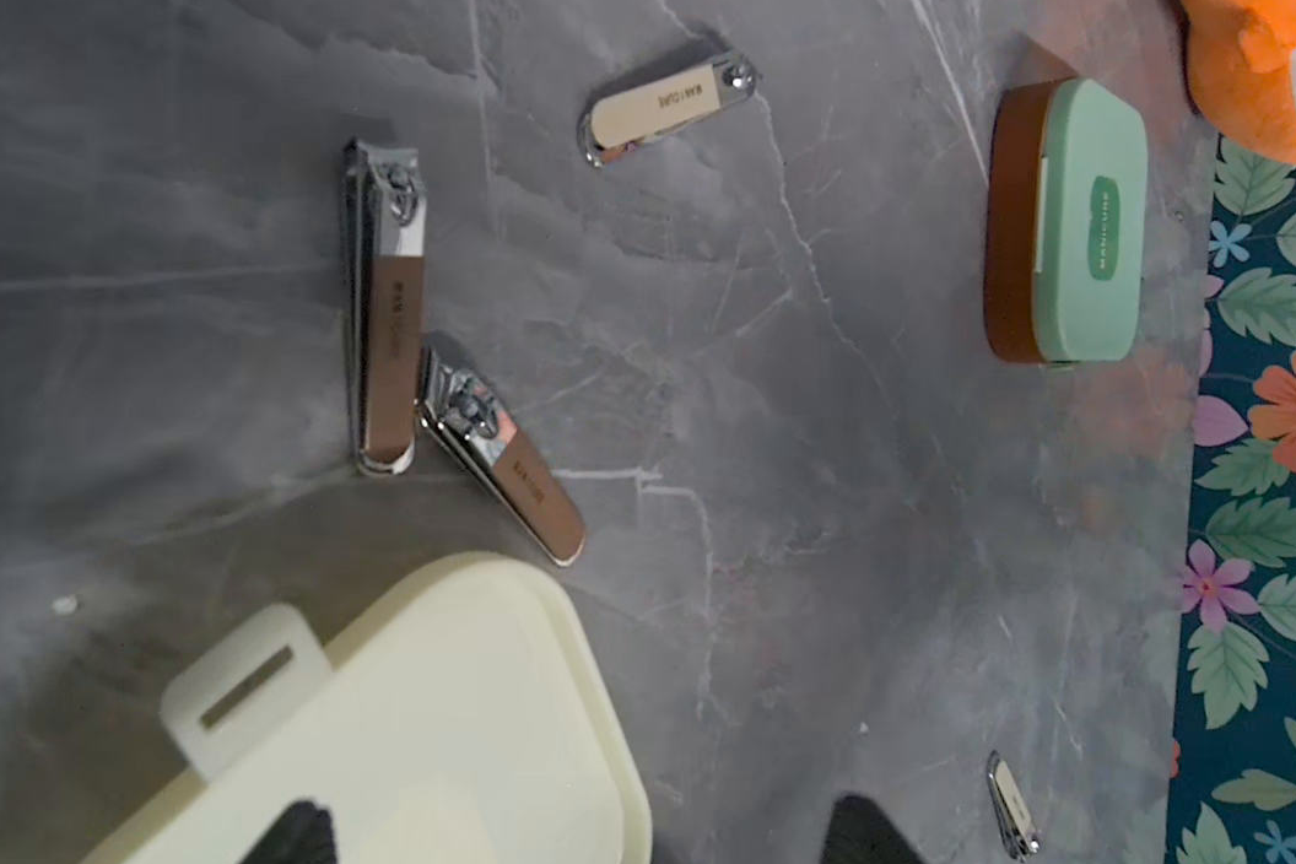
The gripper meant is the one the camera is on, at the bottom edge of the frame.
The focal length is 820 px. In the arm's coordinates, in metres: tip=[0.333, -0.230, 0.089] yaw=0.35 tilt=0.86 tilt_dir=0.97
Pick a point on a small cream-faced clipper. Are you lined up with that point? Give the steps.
Small cream-faced clipper: at (638, 114)
Going straight down, the gripper lands at: (310, 667)
Gap right in the image ~ 0.075 m
Gap up in the image ~ 0.106 m
Image right, in the arm's axes = (cos(yaw), sin(yaw)) = (cos(0.35), sin(0.35)) = (0.939, 0.343)
Image up, in the arm's axes = (-sin(yaw), cos(yaw)) = (-0.343, 0.939)
Move = gap right * image right + gap up * image up = 0.075 * (0.939, 0.343) + 0.106 * (-0.343, 0.939) = (0.034, 0.125) m
Target = tip + move = (0.333, -0.230) + (0.034, 0.125) = (0.367, -0.105) m
Length of the move = sqrt(0.034**2 + 0.125**2) = 0.130 m
Lined up (within 0.02 m)? 0.130 >= 0.02, so no
